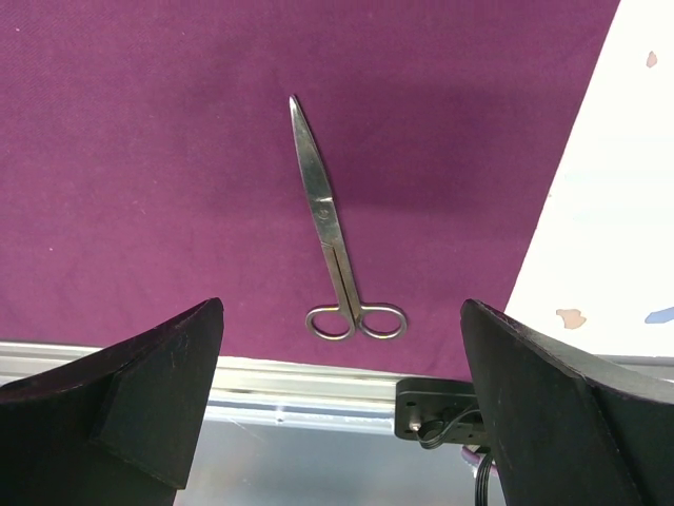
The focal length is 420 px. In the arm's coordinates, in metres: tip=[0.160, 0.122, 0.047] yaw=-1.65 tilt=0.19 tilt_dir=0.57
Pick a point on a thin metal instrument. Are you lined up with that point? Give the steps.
Thin metal instrument: at (350, 306)
Where the gripper would land: (353, 239)
Offset right in the image: about -0.002 m
Offset up in the image: about -0.044 m
Image right, in the arm's axes = (cos(yaw), sin(yaw)) = (cos(-1.65), sin(-1.65)) = (-0.079, -0.997)
Image up, in the arm's axes = (-sin(yaw), cos(yaw)) = (0.997, -0.079)
Move = offset right * image right + offset up * image up = -0.002 * (-0.079, -0.997) + (-0.044) * (0.997, -0.079) = (-0.044, 0.005) m
Target = tip + move = (0.160, 0.122) + (-0.044, 0.005) = (0.116, 0.127) m
Distance to move = sqrt((-0.044)^2 + 0.005^2) = 0.044 m
Lined up (within 0.02 m)? 0.044 >= 0.02, so no
